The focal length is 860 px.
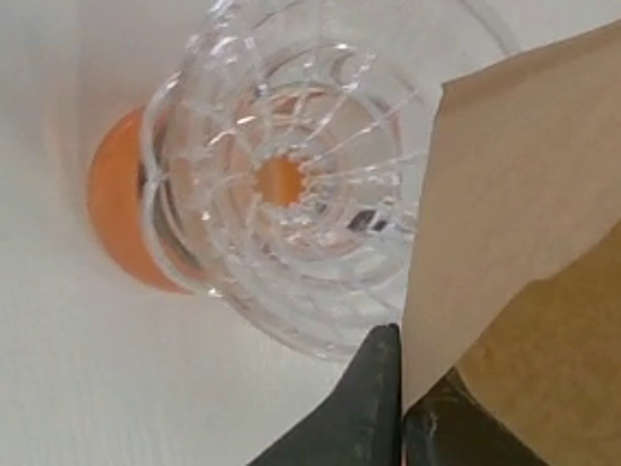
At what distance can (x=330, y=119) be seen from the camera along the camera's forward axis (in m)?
0.257

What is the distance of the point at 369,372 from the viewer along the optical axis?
11.9 centimetres

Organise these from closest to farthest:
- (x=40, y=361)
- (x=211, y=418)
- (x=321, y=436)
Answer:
(x=321, y=436)
(x=40, y=361)
(x=211, y=418)

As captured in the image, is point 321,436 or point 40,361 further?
point 40,361

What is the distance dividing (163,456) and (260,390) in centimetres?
5.3

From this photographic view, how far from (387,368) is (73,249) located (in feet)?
0.956

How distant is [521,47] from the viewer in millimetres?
472

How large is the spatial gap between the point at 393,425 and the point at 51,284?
0.308 meters

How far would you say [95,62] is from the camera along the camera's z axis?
393 mm

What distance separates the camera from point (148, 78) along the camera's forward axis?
1.315 feet

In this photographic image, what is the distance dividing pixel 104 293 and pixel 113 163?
0.199 ft

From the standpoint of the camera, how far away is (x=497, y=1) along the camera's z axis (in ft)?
1.531

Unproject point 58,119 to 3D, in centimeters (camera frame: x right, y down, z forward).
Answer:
(-10.8, -4.9, 38.7)

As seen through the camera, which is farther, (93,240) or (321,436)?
(93,240)

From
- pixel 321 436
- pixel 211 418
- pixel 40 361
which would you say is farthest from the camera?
pixel 211 418

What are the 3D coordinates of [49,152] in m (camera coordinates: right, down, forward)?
(-0.111, -0.034, 0.385)

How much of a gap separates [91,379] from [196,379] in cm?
4.6

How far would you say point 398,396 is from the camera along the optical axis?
11.0 centimetres

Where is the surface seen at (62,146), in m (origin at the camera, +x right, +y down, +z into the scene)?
(-0.107, -0.038, 0.388)

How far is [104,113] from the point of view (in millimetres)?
394

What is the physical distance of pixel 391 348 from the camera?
0.130 meters

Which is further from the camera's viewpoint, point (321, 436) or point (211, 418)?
point (211, 418)

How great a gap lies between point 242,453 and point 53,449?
0.084 metres
